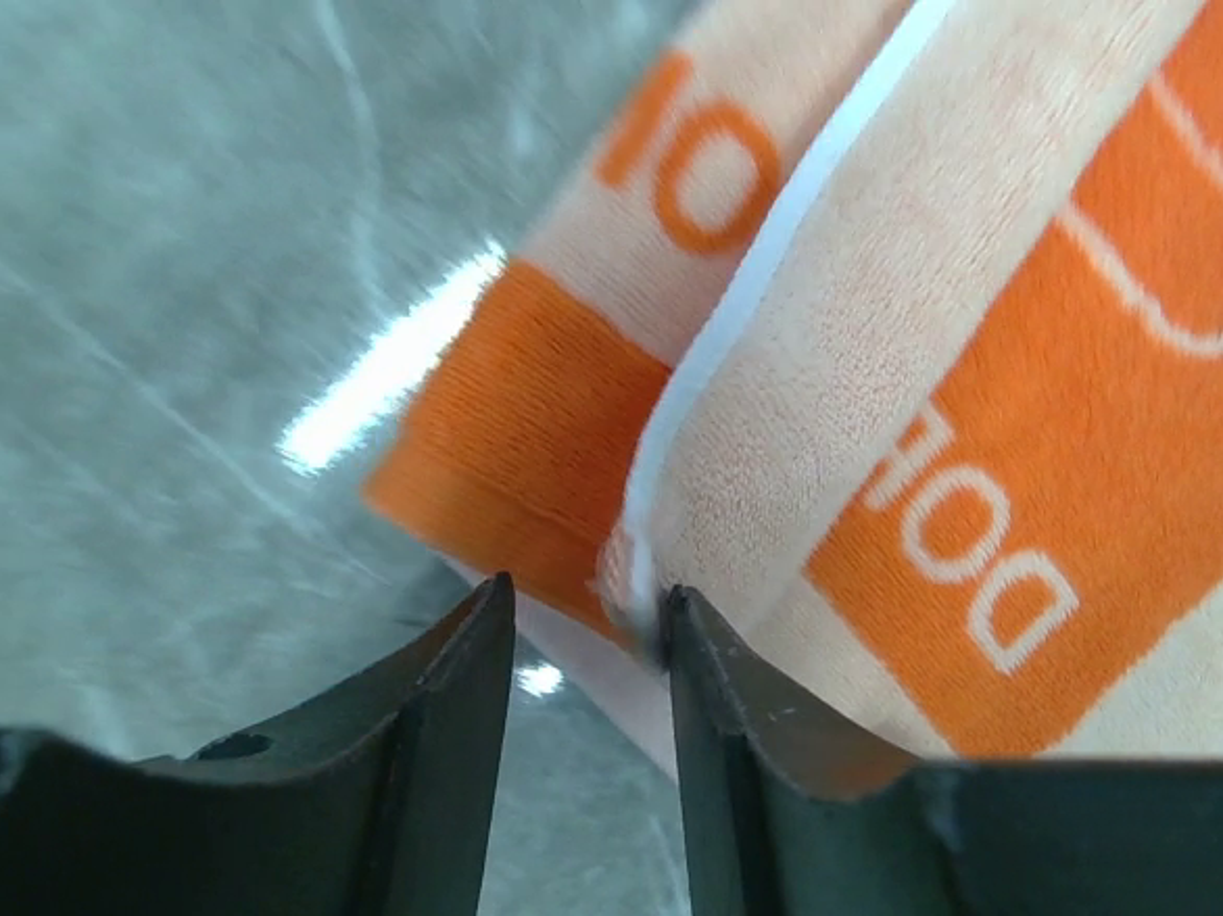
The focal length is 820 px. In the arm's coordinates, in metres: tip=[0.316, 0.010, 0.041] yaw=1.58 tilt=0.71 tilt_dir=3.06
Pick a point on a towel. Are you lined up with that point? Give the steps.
Towel: pixel (929, 391)
Where the gripper would land, going straight down: (587, 568)
Error right in the picture ≈ 0.074 m
Error up in the picture ≈ 0.038 m
Picture right, in the arm's axes = (cos(yaw), sin(yaw)) = (cos(1.58), sin(1.58)) = (-0.009, 1.000)
Picture up, in the arm's axes = (-sin(yaw), cos(yaw)) = (-1.000, -0.009)
Move = error right × picture right + error up × picture up = 0.074 × (-0.009, 1.000) + 0.038 × (-1.000, -0.009) = (-0.039, 0.074) m
New position = tip + move = (0.316, 0.010) + (-0.039, 0.074) = (0.277, 0.084) m
Distance to move = √((-0.039)² + 0.074²) = 0.084 m
Lined up (within 0.02 m)? 0.084 ≥ 0.02, so no
